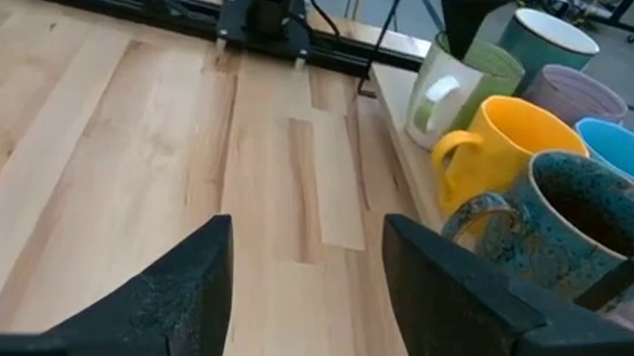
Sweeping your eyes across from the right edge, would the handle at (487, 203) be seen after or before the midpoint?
before
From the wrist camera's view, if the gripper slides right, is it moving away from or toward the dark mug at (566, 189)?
toward
